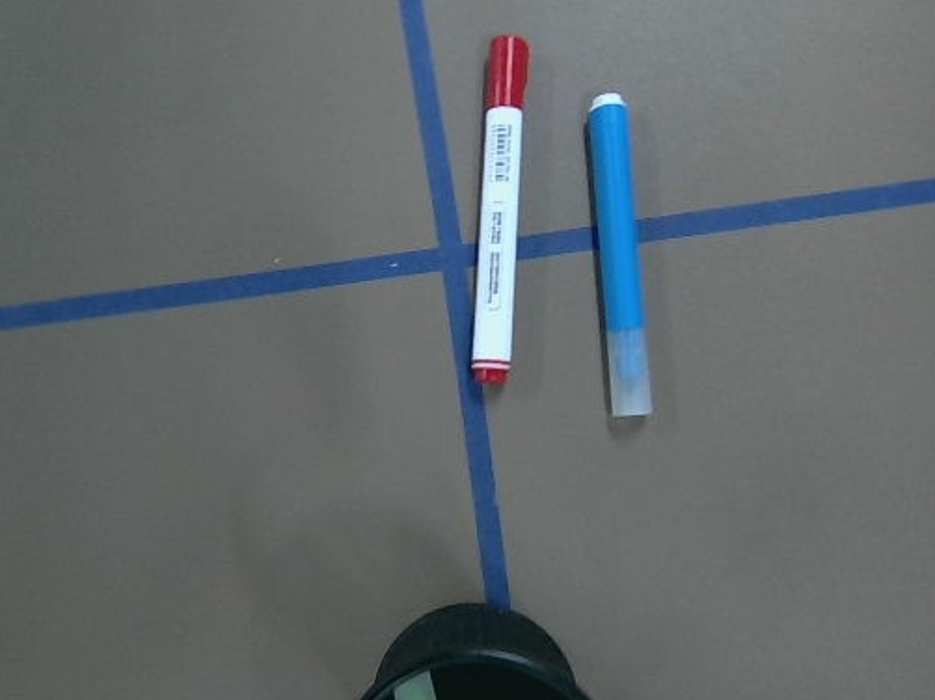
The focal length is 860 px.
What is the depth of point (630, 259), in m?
0.347
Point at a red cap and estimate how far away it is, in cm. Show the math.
Pixel: (511, 49)
Endpoints: (505, 104), (510, 35)
Apparent size = √((510 − 505)² + (104 − 35)²) = 69 px
Physical size ≈ 2.9 cm
Distance = focal length × physical size / apparent size = 860 × 2.9 / 69 = 36.1 cm
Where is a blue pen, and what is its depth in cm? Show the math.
Pixel: (609, 114)
Endpoints: (606, 93), (632, 414)
Apparent size = √((632 − 606)² + (414 − 93)²) = 322 px
Physical size ≈ 13.2 cm
Distance = focal length × physical size / apparent size = 860 × 13.2 / 322 = 35.3 cm
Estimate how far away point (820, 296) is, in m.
0.354
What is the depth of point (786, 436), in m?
0.351
